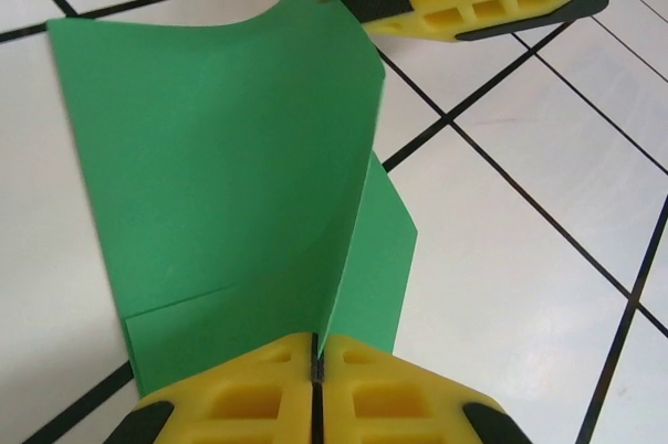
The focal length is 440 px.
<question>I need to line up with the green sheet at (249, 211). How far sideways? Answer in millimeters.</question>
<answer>19 mm to the left</answer>
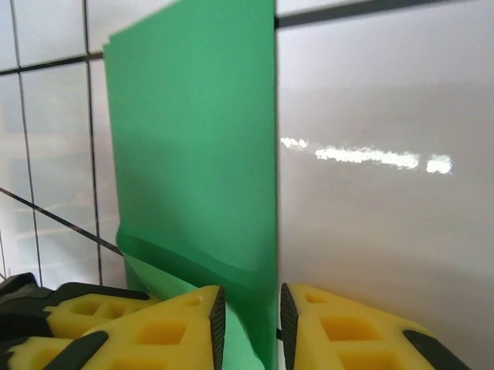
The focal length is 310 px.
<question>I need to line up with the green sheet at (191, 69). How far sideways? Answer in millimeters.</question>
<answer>23 mm to the left</answer>
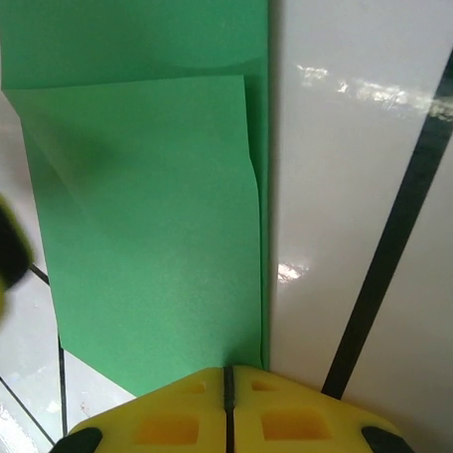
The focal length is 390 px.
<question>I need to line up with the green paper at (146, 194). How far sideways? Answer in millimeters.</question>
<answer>20 mm to the left</answer>
